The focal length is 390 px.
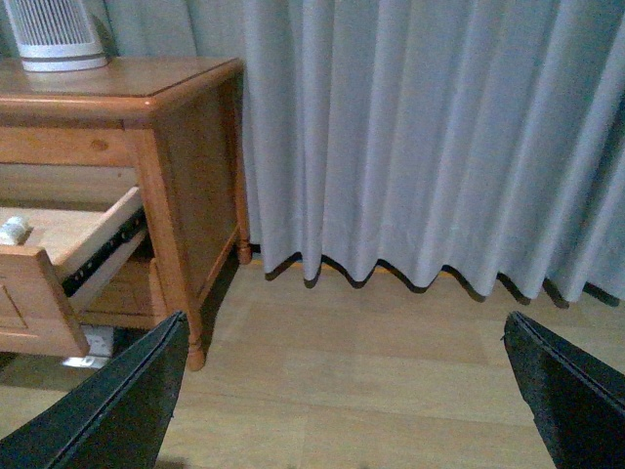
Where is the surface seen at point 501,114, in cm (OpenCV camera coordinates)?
(35.3, -23.3, 72.3)

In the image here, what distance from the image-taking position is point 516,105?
0.700 meters

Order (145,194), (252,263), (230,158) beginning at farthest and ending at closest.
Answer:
(252,263) → (230,158) → (145,194)

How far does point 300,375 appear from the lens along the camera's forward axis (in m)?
0.737

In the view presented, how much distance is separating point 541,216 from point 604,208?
108 mm

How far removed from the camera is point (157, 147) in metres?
0.480

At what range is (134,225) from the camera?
0.535m

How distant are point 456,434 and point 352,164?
0.540 meters

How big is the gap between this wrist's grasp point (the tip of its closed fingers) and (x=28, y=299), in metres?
0.383

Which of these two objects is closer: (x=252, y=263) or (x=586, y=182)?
(x=586, y=182)

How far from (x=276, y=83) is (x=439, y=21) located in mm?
308

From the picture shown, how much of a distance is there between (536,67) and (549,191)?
237 millimetres

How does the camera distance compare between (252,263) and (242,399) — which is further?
(252,263)

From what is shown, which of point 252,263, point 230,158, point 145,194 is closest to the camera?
point 145,194

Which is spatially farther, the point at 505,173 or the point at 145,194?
the point at 505,173

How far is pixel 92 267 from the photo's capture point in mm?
462

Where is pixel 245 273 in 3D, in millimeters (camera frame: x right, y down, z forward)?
(-174, 88, 1008)

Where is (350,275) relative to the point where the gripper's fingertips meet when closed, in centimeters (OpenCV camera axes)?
(8.5, 6.7, 87.2)

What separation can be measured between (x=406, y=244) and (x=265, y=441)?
52.1 cm

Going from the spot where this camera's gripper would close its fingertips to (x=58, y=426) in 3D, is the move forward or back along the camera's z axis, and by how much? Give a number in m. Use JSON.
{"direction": "back", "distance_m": 0.037}

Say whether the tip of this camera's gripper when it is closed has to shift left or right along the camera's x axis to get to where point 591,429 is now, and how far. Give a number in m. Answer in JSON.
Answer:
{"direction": "right", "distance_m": 0.046}

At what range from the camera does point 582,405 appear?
76mm

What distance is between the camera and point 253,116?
759 mm

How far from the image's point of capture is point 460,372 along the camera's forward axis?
74.8 cm

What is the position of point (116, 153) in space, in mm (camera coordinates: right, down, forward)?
(-247, -108, 488)

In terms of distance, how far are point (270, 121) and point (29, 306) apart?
0.531 m

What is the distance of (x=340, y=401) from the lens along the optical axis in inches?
27.25
